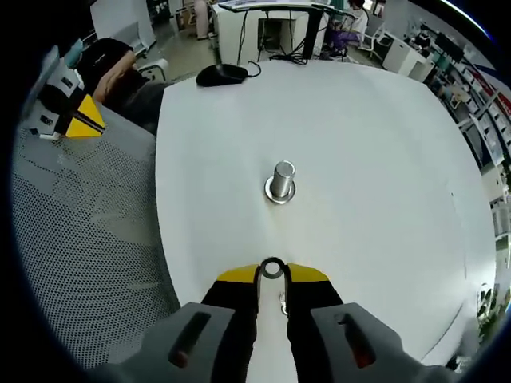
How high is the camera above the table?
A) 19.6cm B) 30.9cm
A
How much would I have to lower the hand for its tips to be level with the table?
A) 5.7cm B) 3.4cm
A
